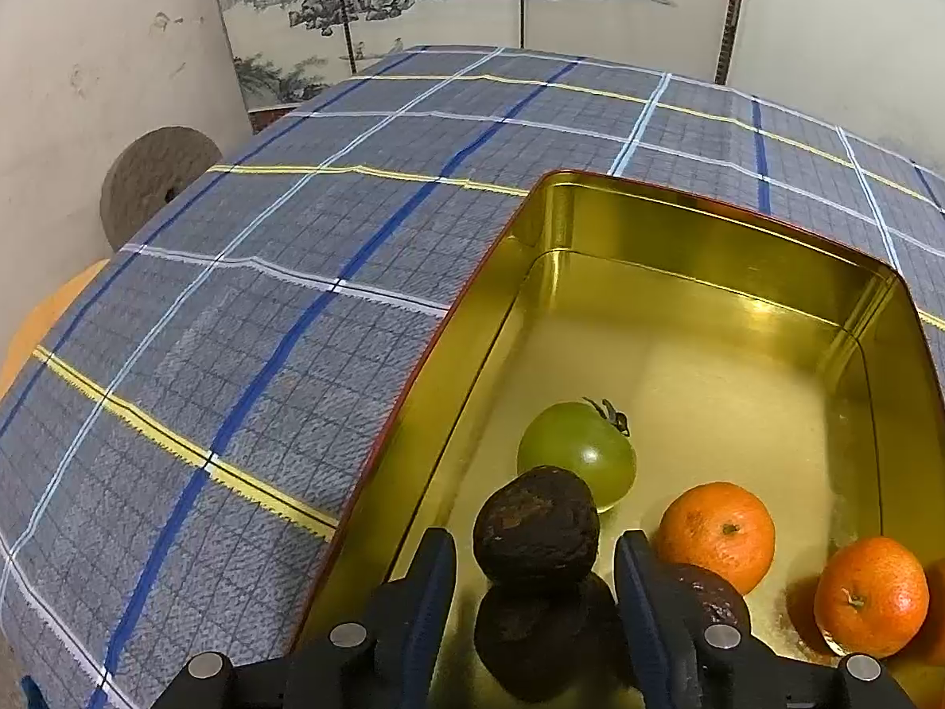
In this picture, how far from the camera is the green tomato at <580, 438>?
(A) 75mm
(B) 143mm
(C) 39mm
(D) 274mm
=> (B) 143mm
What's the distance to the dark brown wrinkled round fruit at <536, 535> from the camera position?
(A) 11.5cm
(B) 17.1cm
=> (A) 11.5cm
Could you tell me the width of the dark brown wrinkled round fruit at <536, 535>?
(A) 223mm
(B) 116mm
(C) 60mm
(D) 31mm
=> (D) 31mm
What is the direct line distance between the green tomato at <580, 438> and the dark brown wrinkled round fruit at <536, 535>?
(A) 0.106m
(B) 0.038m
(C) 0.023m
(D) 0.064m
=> (B) 0.038m
